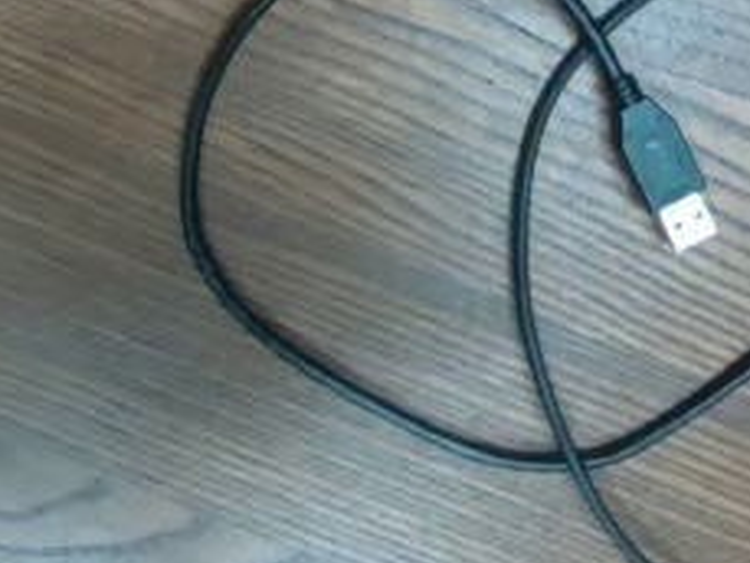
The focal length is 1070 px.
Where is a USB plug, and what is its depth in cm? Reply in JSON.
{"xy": [650, 135], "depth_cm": 27.3}
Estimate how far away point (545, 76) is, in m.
0.277
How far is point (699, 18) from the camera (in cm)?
27.3
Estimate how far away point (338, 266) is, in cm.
28.9
